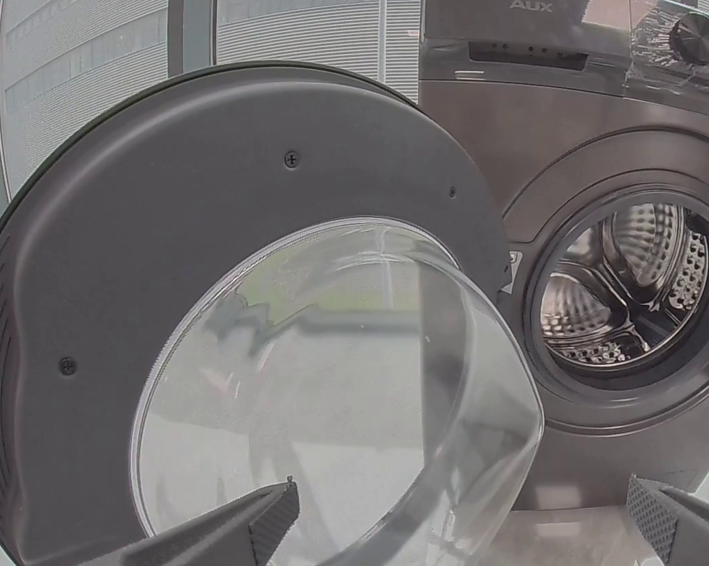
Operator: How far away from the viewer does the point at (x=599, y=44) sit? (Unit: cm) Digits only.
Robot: 25.6
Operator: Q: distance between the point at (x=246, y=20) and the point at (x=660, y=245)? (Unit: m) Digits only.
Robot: 1.371
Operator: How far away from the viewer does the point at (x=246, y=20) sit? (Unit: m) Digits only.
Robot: 1.052
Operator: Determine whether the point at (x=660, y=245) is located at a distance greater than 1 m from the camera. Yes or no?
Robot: no
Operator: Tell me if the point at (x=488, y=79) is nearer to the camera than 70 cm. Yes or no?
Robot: yes
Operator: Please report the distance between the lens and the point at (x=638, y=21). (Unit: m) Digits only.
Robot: 0.236
